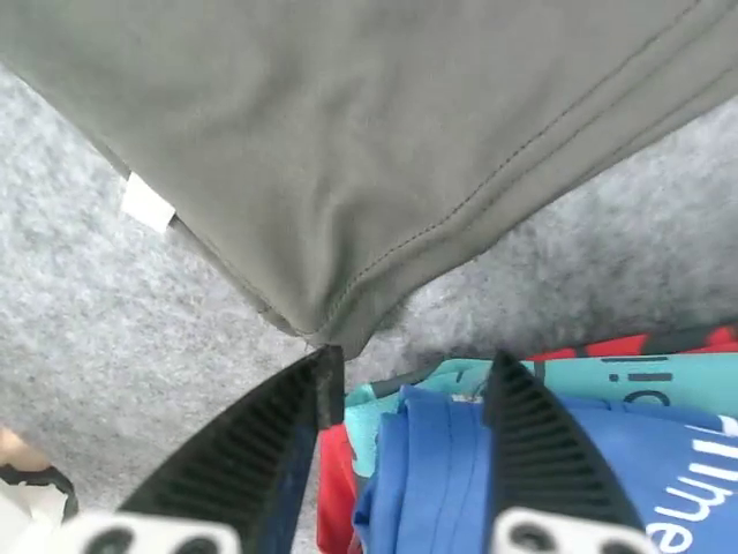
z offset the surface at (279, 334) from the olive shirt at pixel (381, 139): 3.8 centimeters
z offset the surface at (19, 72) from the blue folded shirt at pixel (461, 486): 3.0 centimeters
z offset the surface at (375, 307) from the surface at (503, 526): 11.4 centimeters
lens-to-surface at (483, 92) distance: 15.3 centimeters
